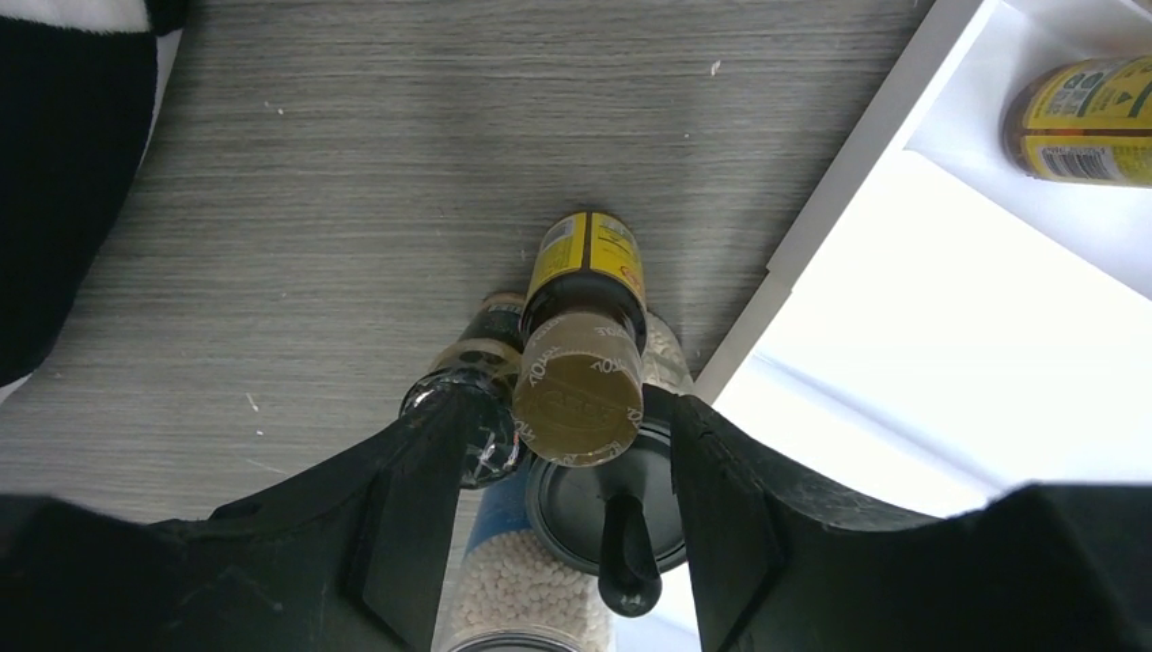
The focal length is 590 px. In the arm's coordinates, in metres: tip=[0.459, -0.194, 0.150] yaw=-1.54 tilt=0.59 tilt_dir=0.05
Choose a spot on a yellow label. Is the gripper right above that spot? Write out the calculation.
Yellow label: at (1094, 98)
Where the gripper would land: (565, 399)
Gap right in the picture ≈ 0.178 m
Gap up in the picture ≈ 0.080 m
Picture right, in the arm's axes = (cos(yaw), sin(yaw)) = (cos(-1.54), sin(-1.54)) = (0.031, -1.000)
Picture up, in the arm's axes = (-sin(yaw), cos(yaw)) = (1.000, 0.031)
Move = gap right × picture right + gap up × picture up = 0.178 × (0.031, -1.000) + 0.080 × (1.000, 0.031) = (0.086, -0.176) m
Goal = tip + move = (0.459, -0.194) + (0.086, -0.176) = (0.545, -0.370) m
Length of the move = √(0.086² + (-0.176)²) = 0.196 m
Lined up (within 0.02 m)? 0.196 ≥ 0.02, so no
